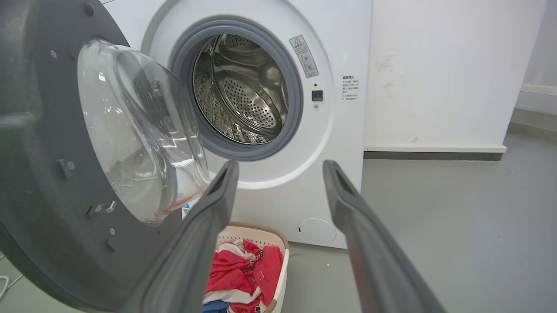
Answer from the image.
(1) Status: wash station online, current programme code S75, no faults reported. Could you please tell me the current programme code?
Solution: The current programme code is S75.
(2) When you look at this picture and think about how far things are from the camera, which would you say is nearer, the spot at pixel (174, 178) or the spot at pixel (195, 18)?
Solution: the spot at pixel (174, 178)
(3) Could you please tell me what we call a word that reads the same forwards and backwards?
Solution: A palindrome
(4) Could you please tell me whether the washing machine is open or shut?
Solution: The washing machine is open.
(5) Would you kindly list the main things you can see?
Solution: Washing machine, laundry basket, clothes, gripper fingers, wall, floor
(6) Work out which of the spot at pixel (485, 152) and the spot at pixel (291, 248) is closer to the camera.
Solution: the spot at pixel (291, 248)
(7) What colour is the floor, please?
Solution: The floor is grey.
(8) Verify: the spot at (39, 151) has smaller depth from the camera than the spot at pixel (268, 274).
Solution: yes
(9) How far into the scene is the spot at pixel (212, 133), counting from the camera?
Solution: about 63.5 cm
